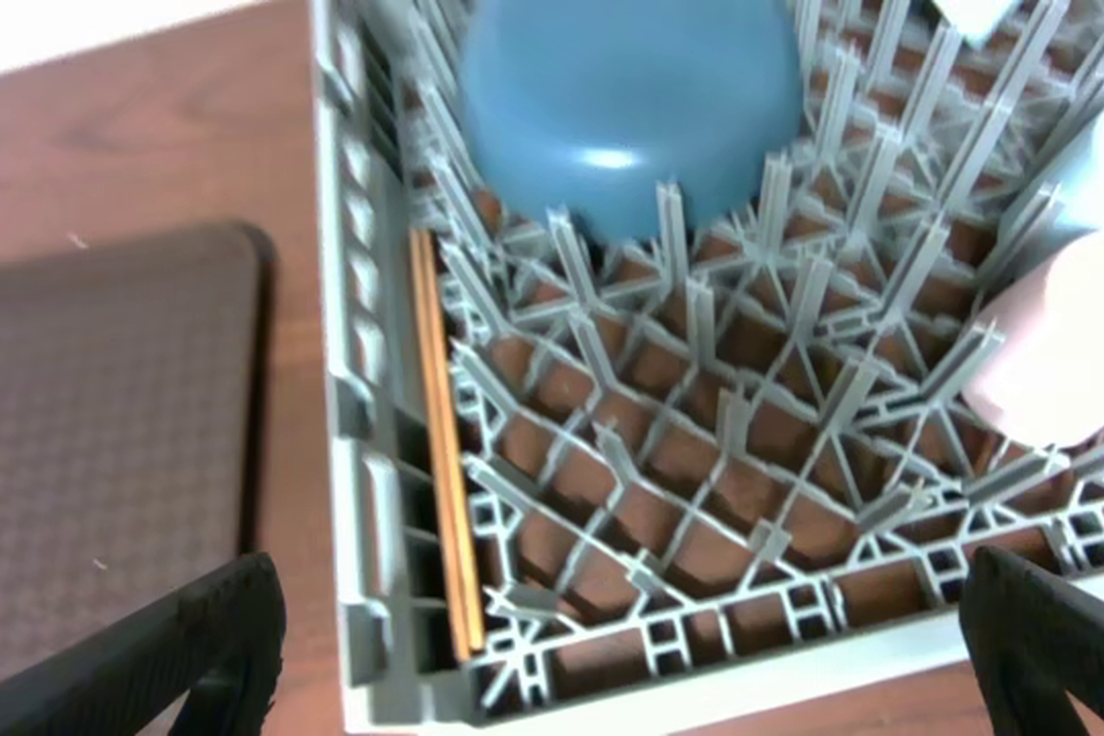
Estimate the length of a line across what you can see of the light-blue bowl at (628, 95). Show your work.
Physical size ≈ 17.9 cm
Edges: (463, 121), (800, 121)
Apparent size = 800 − 463 = 337 px
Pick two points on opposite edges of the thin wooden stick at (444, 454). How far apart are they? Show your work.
Physical size ≈ 23.7 cm
Edges: (416, 234), (471, 655)
Apparent size = √((471 − 416)² + (655 − 234)²) = 425 px
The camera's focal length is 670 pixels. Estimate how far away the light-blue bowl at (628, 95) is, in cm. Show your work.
Depth = focal length × physical size ÷ apparent size = 670 × 17.9 ÷ 337 = 35.6 cm
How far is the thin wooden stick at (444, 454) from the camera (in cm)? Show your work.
Depth = focal length × physical size ÷ apparent size = 670 × 23.7 ÷ 425 = 37.4 cm
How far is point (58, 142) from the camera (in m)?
0.499
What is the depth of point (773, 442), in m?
0.347
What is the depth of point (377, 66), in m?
0.430
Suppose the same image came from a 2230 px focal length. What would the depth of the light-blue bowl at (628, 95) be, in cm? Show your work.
Depth = focal length × physical size ÷ apparent size = 2230 × 17.9 ÷ 337 = 118.4 cm
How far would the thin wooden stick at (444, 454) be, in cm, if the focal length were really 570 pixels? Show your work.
Depth = focal length × physical size ÷ apparent size = 570 × 23.7 ÷ 425 = 31.8 cm
